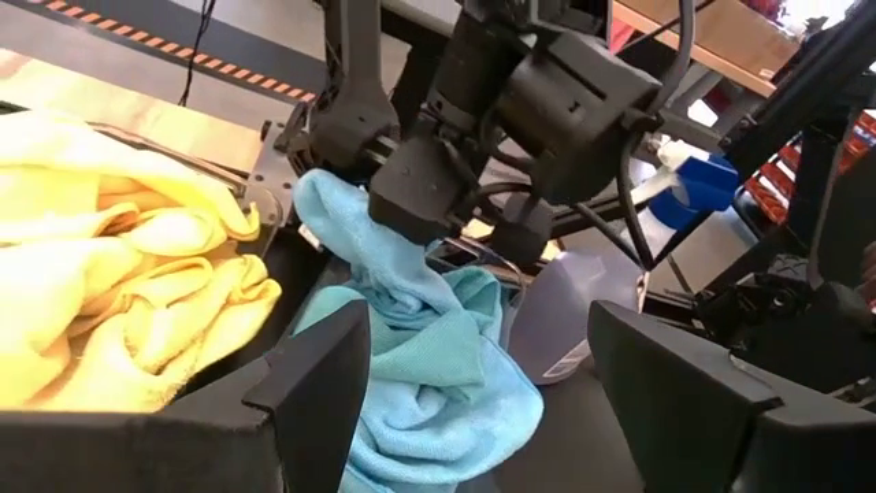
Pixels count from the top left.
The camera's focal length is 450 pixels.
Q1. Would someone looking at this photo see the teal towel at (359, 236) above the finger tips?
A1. Yes

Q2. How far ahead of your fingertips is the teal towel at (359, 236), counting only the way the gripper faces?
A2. 0.174 meters

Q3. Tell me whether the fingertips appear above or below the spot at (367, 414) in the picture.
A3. Above

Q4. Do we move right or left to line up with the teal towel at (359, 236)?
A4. Left

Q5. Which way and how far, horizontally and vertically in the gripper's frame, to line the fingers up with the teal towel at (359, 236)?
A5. 0.063 meters left, then 0.033 meters down

